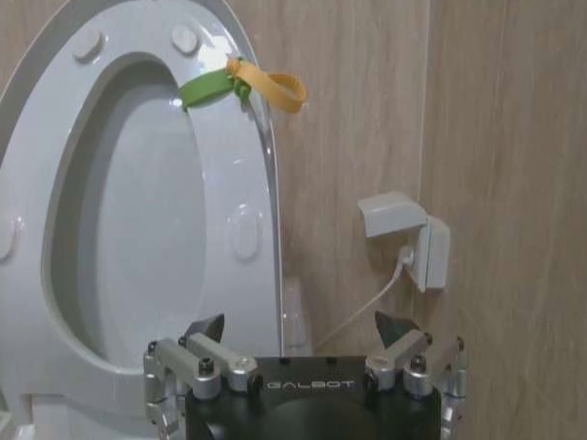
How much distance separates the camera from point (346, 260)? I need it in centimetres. 71 centimetres
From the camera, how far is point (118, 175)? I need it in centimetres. 43 centimetres
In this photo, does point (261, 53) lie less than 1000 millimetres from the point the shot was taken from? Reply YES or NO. YES
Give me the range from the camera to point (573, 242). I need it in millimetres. 349 millimetres
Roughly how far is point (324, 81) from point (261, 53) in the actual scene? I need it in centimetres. 14 centimetres
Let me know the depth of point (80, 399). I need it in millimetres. 387 millimetres
